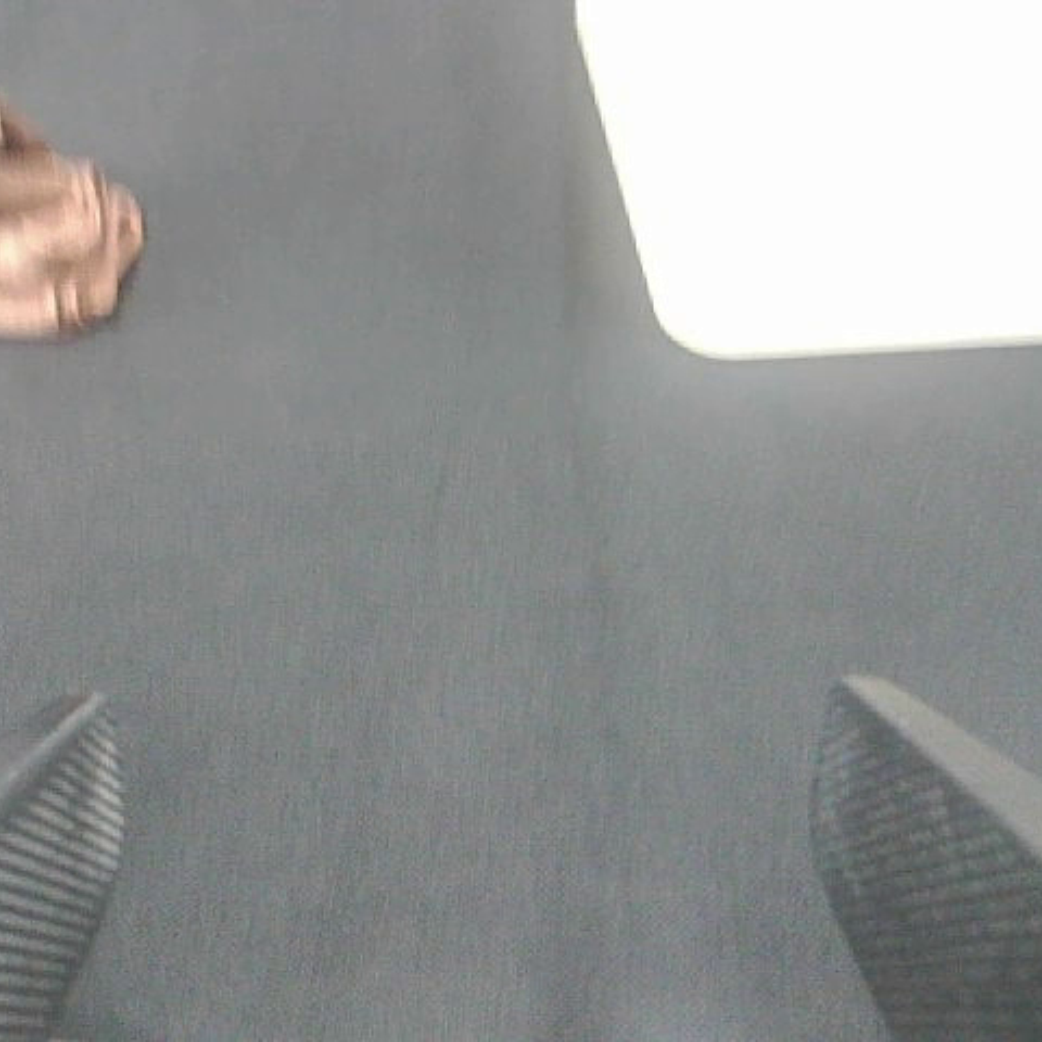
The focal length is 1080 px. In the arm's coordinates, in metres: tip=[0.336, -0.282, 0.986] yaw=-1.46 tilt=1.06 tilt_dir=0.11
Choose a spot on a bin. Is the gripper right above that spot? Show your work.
Bin: pixel (860, 163)
Going straight down, the gripper lands: below the picture
Gap right in the picture ≈ 0.141 m
Gap up in the picture ≈ 0.267 m
Picture right, in the arm's axes = (cos(yaw), sin(yaw)) = (cos(-1.46), sin(-1.46)) = (0.111, -0.994)
Picture up, in the arm's axes = (-sin(yaw), cos(yaw)) = (0.994, 0.111)
Move = gap right × picture right + gap up × picture up = 0.141 × (0.111, -0.994) + 0.267 × (0.994, 0.111) = (0.281, -0.111) m
New position = tip + move = (0.336, -0.282) + (0.281, -0.111) = (0.617, -0.393) m
Length of the move = √(0.281² + (-0.111)²) = 0.302 m
Lined up (within 0.02 m)? 0.302 ≥ 0.02, so no
